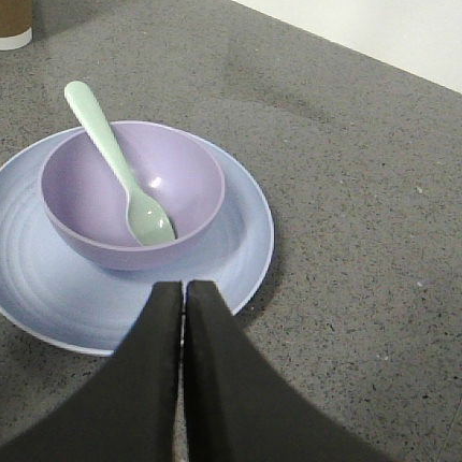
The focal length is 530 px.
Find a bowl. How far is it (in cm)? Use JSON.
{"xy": [176, 171], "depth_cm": 43.8}
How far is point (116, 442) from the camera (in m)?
0.061
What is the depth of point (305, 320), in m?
0.370
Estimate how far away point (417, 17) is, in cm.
59.2
